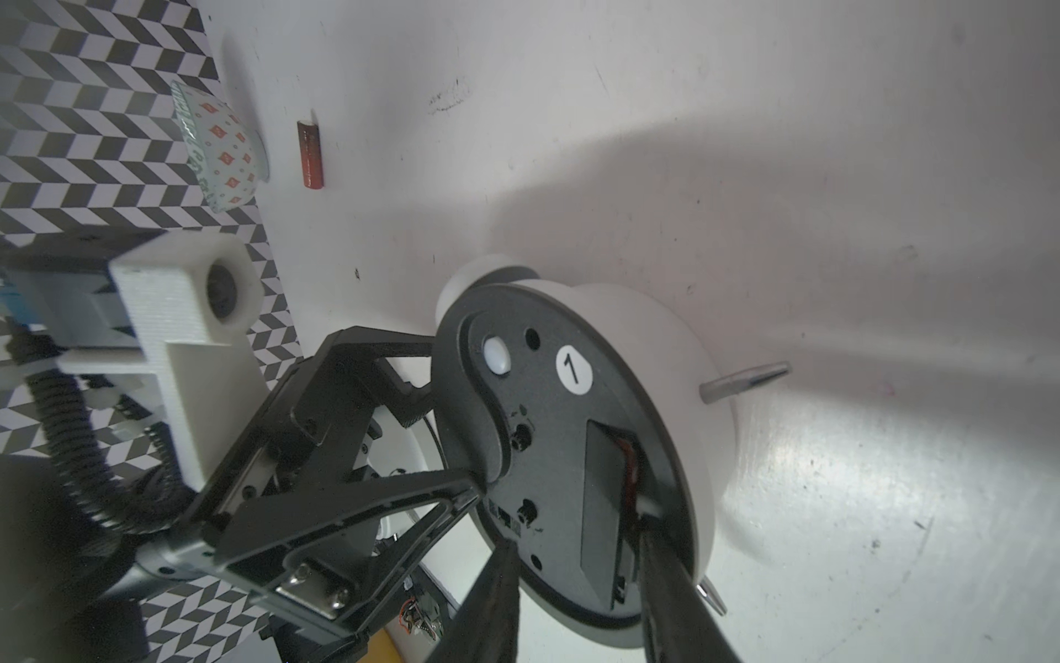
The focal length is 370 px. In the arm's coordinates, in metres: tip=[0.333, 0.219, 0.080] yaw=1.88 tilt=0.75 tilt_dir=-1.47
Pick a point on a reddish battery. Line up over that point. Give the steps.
Reddish battery: pixel (631, 467)
Where the gripper would land: (592, 522)
Gap right in the picture ≈ 0.010 m
Gap up in the picture ≈ 0.022 m
Picture right, in the arm's axes = (cos(yaw), sin(yaw)) = (cos(1.88), sin(1.88)) = (-0.304, 0.953)
Picture up, in the arm's axes = (-sin(yaw), cos(yaw)) = (-0.953, -0.304)
Move = gap right × picture right + gap up × picture up = 0.010 × (-0.304, 0.953) + 0.022 × (-0.953, -0.304) = (-0.024, 0.003) m
Target = tip + move = (0.333, 0.219) + (-0.024, 0.003) = (0.309, 0.222) m
Length of the move = √((-0.024)² + 0.003²) = 0.024 m
Lined up already (within 0.02 m)? 0.024 ≥ 0.02, so no
